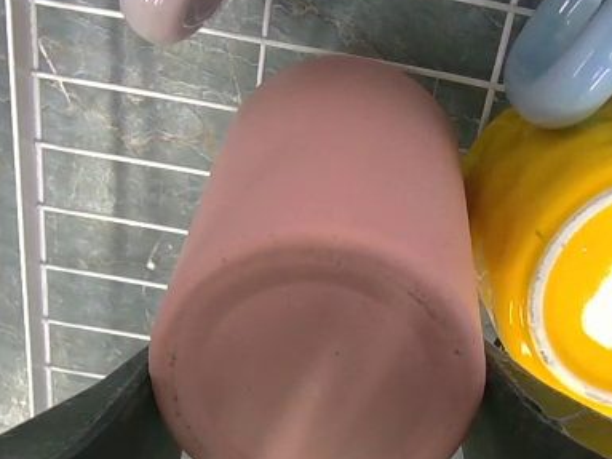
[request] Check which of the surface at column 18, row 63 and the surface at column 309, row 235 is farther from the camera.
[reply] Looks like the surface at column 18, row 63.
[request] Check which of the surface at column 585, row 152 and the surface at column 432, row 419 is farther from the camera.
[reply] Looks like the surface at column 585, row 152.
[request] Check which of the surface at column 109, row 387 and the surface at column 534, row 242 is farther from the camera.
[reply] Looks like the surface at column 534, row 242.
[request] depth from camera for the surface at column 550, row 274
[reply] Its depth is about 6.2 in.
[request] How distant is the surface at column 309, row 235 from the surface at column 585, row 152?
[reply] My estimate is 3.7 in.
